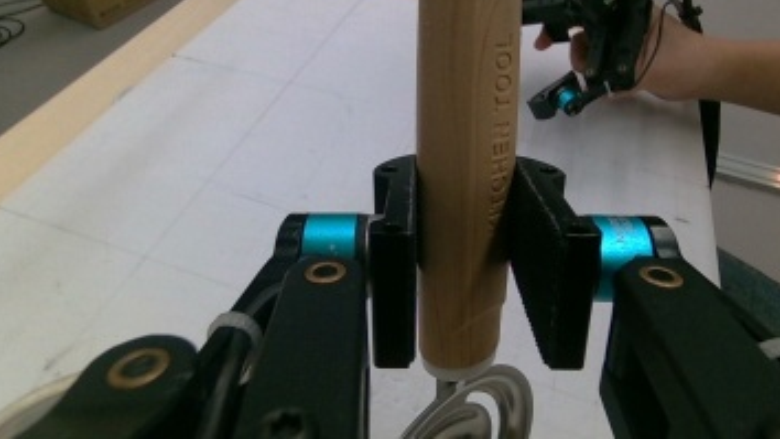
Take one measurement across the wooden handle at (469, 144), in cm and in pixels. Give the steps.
Actual span ≈ 1.9 cm
Edge pixels: (417, 143), (514, 145)
Span in pixels = √((514 − 417)² + (145 − 143)²) = 97 px
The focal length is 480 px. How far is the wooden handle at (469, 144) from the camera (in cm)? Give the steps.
Distance from the camera = focal length × actual span ÷ span in pixels = 480 × 1.9 ÷ 97 = 9.4 cm
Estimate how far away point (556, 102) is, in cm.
35.8
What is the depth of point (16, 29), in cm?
164.0
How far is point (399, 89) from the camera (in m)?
0.466
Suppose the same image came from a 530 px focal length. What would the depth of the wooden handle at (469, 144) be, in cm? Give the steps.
Distance from the camera = focal length × actual span ÷ span in pixels = 530 × 1.9 ÷ 97 = 10.4 cm
